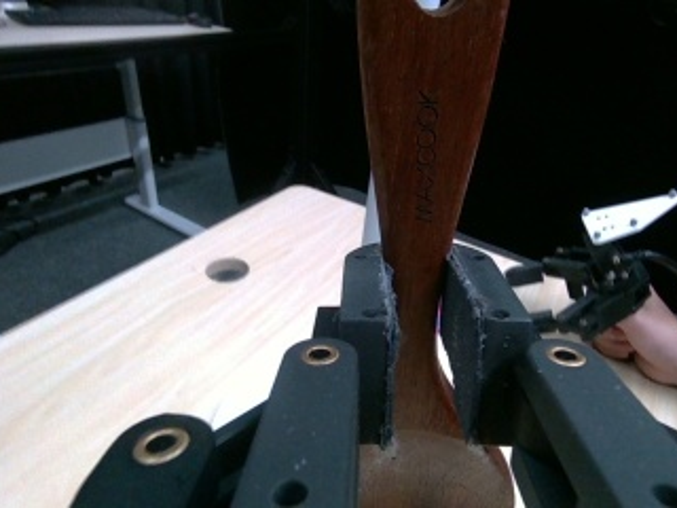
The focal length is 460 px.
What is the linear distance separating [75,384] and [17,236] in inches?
68.00

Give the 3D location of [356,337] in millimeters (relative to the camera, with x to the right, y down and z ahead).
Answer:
(3, 14, 77)

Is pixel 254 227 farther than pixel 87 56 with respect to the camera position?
No

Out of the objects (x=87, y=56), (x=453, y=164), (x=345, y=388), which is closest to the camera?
(x=345, y=388)

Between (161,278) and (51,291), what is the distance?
1270mm

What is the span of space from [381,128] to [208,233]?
0.576 m

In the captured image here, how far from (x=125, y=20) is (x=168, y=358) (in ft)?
4.383

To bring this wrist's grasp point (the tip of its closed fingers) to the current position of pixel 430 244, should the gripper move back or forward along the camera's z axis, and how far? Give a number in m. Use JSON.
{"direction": "back", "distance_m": 0.020}

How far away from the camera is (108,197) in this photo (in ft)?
6.919

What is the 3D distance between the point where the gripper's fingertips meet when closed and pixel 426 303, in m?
0.015

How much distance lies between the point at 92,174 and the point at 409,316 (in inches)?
95.87

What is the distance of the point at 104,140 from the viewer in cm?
178.4

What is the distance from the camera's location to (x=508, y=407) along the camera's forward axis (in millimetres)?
78

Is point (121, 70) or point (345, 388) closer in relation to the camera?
point (345, 388)

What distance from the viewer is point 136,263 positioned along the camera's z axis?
5.656ft

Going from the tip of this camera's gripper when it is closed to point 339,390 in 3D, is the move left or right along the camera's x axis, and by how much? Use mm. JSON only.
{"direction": "left", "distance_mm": 18}

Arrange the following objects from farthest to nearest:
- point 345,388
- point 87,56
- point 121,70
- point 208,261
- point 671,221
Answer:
point 121,70
point 671,221
point 87,56
point 208,261
point 345,388

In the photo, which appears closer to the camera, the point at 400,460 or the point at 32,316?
the point at 400,460

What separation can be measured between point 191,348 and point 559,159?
3.788ft

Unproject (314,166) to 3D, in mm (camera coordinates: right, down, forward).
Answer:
(-86, -325, 1715)

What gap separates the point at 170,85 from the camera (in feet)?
7.672

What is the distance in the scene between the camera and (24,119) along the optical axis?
187.3 centimetres

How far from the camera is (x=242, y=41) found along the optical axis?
136.4cm

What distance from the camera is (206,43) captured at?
127.8cm

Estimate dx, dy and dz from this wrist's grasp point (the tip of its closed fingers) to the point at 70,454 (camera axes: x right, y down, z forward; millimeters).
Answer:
(-217, 141, 243)

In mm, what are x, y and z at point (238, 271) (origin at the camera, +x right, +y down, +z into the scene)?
(-119, 22, 563)

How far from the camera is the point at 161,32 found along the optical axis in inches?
49.58
